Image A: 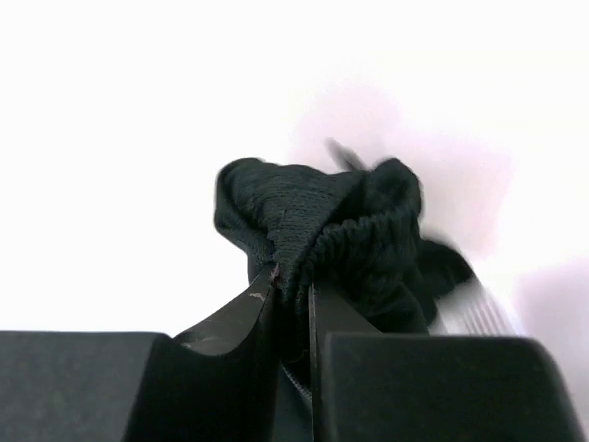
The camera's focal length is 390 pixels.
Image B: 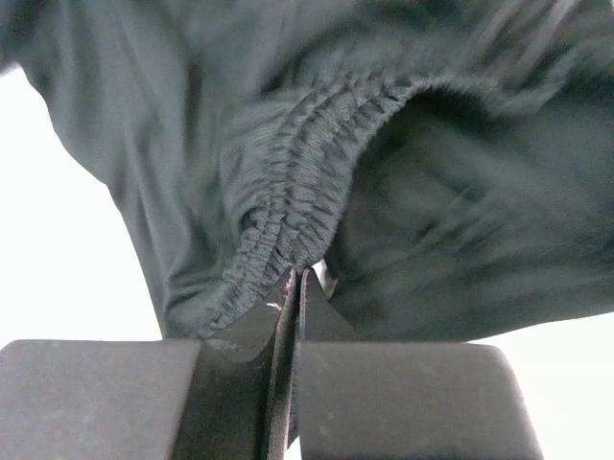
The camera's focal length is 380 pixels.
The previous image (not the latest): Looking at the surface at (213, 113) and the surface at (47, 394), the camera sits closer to the surface at (47, 394).
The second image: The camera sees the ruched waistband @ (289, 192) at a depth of 0.15 metres.
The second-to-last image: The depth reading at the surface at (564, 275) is 0.34 metres.
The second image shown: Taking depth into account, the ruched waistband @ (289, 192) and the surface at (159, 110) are 0.12 metres apart.
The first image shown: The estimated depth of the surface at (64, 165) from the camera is 0.39 metres.
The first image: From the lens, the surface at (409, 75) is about 0.34 metres away.
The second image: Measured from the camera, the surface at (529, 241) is 0.19 metres away.
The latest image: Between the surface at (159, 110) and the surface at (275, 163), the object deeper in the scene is the surface at (159, 110).
